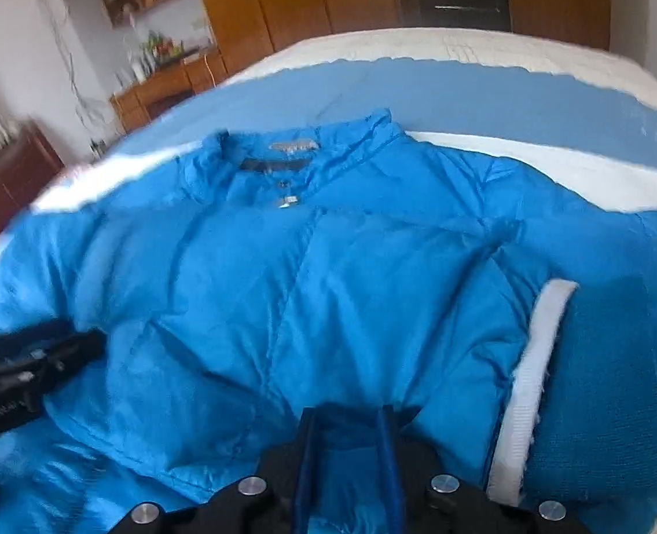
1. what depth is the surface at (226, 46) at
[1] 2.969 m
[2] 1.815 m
[2] 1.815 m
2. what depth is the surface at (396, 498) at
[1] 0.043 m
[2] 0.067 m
[2] 0.067 m
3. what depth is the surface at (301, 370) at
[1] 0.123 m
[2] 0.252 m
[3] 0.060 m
[1] 0.123 m
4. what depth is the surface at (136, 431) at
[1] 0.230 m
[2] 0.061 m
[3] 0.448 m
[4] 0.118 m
[4] 0.118 m
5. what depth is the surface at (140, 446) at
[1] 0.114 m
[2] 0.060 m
[1] 0.114 m
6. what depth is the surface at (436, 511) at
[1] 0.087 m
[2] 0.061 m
[2] 0.061 m
